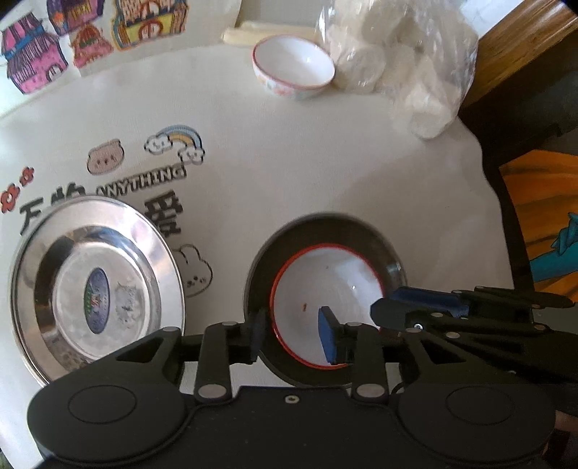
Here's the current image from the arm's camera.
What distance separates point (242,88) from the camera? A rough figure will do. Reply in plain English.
I'd say 25 centimeters.
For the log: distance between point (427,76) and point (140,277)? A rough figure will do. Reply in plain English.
About 35 centimeters, straight-line.
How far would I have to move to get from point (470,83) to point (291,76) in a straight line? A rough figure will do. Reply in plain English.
~23 centimeters
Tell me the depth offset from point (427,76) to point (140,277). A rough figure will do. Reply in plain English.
-4 centimeters, approximately.
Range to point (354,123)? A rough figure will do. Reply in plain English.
Estimated at 28 centimeters.
